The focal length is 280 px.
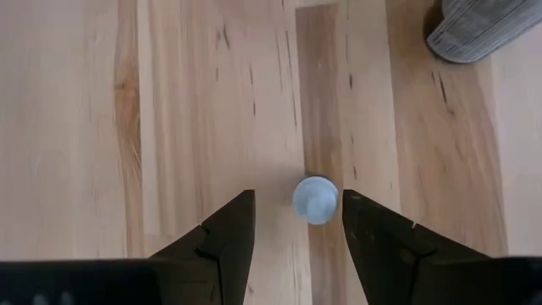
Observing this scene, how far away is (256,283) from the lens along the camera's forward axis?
0.454 ft

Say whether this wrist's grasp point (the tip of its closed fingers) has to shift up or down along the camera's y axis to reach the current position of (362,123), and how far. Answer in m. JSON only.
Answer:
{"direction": "up", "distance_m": 0.033}

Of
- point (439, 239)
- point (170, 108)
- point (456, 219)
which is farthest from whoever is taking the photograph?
point (170, 108)

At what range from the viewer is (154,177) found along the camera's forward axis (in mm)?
146

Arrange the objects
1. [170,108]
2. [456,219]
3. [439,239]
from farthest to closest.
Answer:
[170,108], [456,219], [439,239]

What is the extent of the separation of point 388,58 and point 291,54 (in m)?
0.047

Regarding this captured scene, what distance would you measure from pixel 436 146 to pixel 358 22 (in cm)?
7.0

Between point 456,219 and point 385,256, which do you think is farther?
point 456,219

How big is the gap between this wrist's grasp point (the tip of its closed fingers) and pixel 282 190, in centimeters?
3.0

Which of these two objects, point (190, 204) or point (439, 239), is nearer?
point (439, 239)

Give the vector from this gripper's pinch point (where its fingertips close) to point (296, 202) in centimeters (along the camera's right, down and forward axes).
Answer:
(-0.2, 0.3, 0.8)

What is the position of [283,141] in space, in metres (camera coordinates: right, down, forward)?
(0.003, -0.006, 0.137)

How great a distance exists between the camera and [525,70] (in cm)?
12.3

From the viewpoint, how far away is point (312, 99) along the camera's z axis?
0.136m

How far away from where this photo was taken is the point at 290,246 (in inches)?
5.38

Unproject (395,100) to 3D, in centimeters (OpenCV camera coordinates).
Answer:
(5.7, -2.5, 13.0)

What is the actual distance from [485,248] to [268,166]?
10.7 centimetres

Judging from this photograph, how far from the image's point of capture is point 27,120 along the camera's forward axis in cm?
15.9

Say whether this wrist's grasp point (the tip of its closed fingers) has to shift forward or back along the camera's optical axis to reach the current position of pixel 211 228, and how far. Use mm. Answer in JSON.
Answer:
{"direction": "back", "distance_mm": 37}

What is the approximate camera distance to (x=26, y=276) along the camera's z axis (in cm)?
3.5

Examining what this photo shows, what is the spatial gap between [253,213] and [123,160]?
9.4 cm

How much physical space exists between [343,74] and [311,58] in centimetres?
1.8

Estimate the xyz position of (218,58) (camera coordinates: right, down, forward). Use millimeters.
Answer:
(-31, -49, 144)

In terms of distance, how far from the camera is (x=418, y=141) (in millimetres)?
128

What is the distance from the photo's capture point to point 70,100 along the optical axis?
155mm

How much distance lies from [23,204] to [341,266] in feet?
0.598

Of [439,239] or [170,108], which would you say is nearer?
[439,239]
